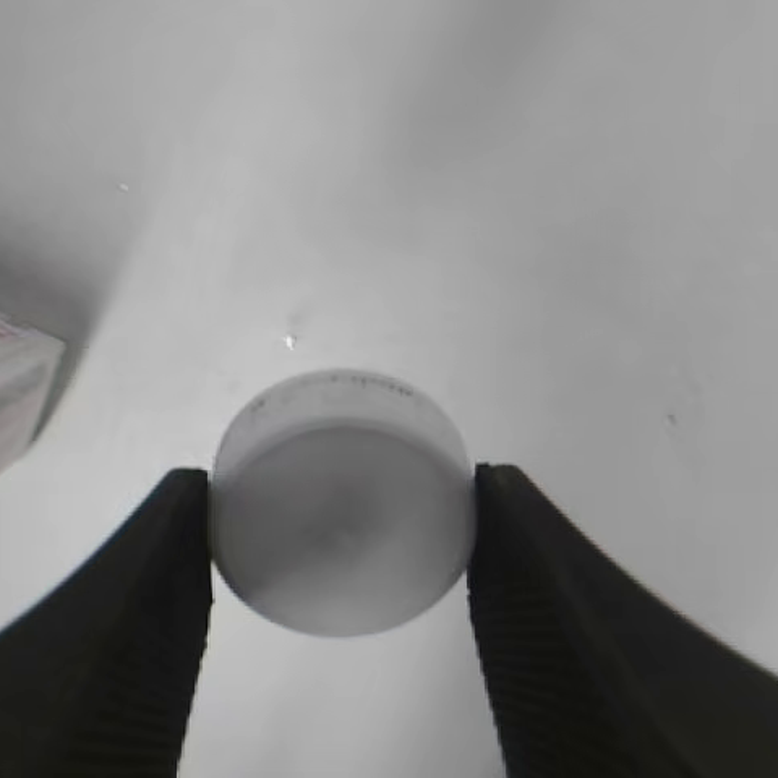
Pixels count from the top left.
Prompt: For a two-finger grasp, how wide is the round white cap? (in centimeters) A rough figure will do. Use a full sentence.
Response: The round white cap measures 4 centimetres across.

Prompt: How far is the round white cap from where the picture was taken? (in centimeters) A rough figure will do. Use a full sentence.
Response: The distance from the camera to the round white cap is 11 centimetres.

